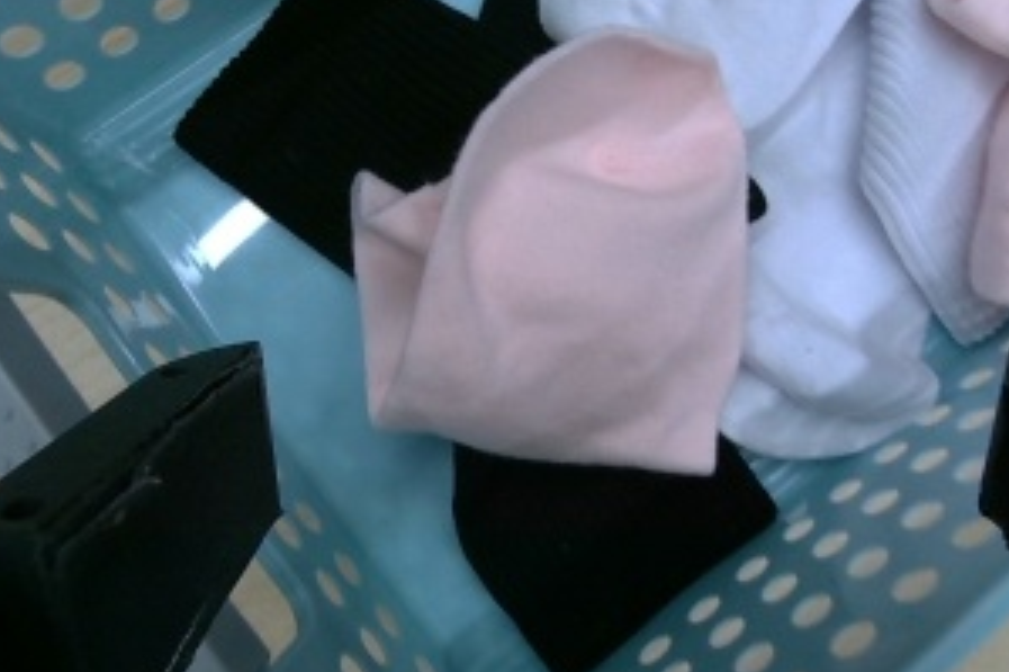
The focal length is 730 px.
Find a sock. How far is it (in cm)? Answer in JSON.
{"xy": [551, 271], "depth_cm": 15.4}
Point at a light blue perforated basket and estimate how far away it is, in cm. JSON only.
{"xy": [42, 38], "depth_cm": 16.0}
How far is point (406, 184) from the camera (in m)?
0.19
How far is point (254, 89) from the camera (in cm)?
18.7
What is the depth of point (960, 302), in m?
0.20
